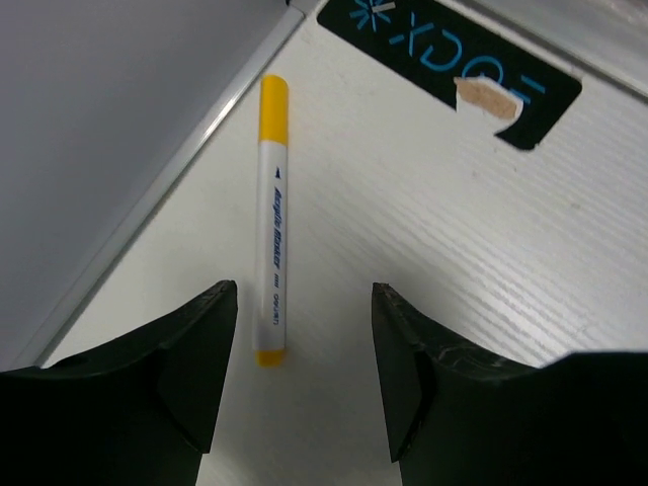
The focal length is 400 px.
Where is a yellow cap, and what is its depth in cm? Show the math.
Position in the image: (273, 115)
Endpoints: (260, 110), (287, 111)
Apparent span = sqrt((287 - 260)^2 + (111 - 110)^2) = 27 px
Actual span ≈ 1.2 cm
Distance = focal length * actual span / apparent span = 400 * 1.2 / 27 = 17.8 cm
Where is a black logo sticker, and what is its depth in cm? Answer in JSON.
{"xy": [462, 63], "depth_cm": 16.2}
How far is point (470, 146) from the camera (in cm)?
15.7
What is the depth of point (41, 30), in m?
0.15
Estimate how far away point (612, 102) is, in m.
0.15
